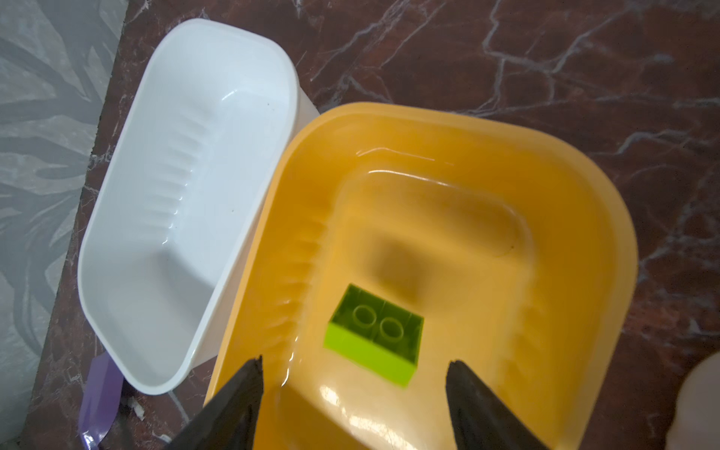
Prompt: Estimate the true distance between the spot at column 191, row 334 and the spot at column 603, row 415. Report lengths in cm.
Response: Approximately 30.1 cm.

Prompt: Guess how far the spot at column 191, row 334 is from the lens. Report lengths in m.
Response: Approximately 0.235 m.

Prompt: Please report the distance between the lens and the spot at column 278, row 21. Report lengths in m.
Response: Approximately 0.244 m.

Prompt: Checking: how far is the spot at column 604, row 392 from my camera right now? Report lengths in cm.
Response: Approximately 13.7 cm.

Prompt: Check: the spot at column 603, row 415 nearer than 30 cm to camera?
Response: Yes.

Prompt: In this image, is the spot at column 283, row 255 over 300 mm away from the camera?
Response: No.

